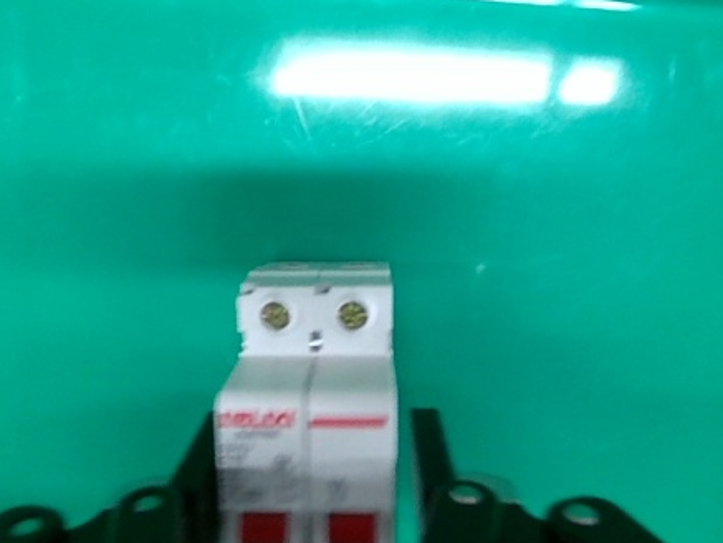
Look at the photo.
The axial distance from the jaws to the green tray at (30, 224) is 3.4 cm.
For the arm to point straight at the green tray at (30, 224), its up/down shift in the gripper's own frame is 5.2 cm up.
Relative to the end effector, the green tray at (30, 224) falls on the left.
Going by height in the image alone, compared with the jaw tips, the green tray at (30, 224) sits higher.
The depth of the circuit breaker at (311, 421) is 12.5 cm.
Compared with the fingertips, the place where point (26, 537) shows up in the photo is lower.
